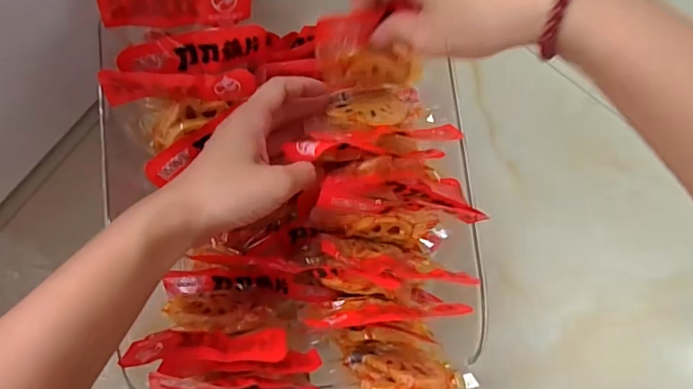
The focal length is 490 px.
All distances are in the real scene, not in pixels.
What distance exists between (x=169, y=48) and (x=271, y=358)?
0.723 ft

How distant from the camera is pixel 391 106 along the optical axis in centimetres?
36.2

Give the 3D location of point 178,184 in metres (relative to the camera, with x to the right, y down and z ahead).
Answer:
(-0.092, -0.006, 0.260)

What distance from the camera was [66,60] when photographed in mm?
402

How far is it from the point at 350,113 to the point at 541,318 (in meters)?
0.291

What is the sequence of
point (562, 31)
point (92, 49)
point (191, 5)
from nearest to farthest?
point (562, 31) → point (191, 5) → point (92, 49)

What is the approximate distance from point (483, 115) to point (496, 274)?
0.159 metres

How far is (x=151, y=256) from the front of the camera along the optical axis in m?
0.242

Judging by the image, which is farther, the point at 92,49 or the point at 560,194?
the point at 560,194

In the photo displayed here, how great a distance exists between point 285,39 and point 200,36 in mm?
80

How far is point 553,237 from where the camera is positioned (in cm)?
49.3

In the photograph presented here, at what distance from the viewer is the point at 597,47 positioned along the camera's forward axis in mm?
217

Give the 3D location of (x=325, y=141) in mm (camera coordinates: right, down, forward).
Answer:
(-14, -34, 310)

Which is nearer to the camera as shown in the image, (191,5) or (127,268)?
(127,268)

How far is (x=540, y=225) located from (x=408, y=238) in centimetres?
19.9

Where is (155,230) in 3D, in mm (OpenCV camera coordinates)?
(-98, 18, 243)

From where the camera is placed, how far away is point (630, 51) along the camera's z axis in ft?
0.701

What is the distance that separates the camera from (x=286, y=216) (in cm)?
40.0

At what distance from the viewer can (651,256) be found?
467 mm

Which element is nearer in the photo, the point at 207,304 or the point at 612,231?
the point at 207,304

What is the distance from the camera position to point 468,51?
255mm

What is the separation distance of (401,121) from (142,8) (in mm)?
198

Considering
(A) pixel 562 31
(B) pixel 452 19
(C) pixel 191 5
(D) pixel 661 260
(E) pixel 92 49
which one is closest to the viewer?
(A) pixel 562 31
